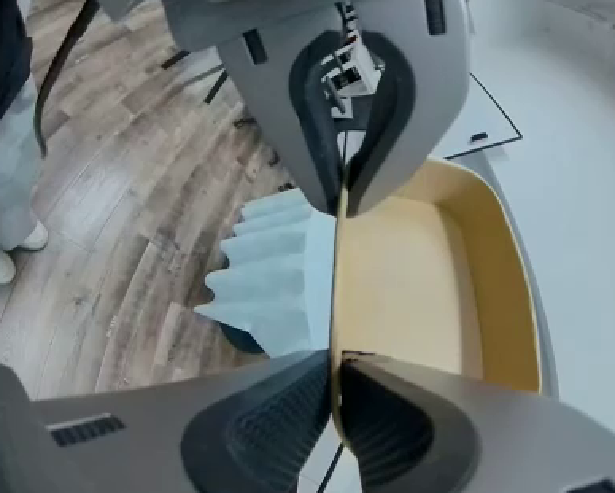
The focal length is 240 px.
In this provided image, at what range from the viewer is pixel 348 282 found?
152mm

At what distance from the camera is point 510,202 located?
1.157m

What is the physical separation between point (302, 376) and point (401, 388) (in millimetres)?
37

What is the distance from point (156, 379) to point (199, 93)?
1.606m

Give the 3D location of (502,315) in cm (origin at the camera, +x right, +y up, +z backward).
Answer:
(14.5, -5.5, -14.4)

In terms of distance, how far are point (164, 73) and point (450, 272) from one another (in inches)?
67.49

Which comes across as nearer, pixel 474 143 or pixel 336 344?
pixel 336 344

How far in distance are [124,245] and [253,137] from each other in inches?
47.32

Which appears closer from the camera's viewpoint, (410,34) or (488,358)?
(410,34)

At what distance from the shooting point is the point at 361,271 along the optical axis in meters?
0.155

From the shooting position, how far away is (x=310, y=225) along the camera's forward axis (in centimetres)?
70.6

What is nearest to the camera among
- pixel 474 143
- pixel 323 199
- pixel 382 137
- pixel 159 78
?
pixel 382 137

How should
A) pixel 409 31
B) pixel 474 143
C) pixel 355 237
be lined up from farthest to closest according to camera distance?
pixel 474 143
pixel 355 237
pixel 409 31

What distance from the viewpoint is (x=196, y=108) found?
1.309 metres

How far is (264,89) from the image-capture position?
0.281ft

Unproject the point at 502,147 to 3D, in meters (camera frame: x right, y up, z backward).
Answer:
(1.414, 0.720, -1.329)

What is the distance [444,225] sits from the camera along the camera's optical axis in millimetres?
185

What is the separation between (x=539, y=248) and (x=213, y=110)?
2.152m

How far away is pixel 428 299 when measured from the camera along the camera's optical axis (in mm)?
157

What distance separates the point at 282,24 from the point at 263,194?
65.10 inches

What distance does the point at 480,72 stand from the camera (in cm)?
175.5

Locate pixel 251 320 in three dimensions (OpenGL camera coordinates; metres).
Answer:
(-0.176, -0.232, -0.740)

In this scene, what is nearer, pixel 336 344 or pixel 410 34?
pixel 410 34
